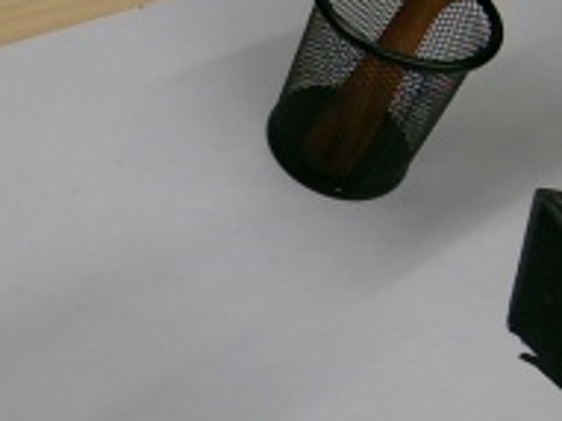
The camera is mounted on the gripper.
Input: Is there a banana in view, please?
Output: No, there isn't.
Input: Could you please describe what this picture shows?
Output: A black mesh holder with a brown wooden-looking object inside stands on a pale surface, with part of a dark object at the right edge.
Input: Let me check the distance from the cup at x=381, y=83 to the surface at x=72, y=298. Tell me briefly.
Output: Around 168 millimetres.
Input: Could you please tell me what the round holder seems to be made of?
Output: It seems to be made of black metal mesh.
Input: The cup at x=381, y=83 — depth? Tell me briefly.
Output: Depth: 294 millimetres.
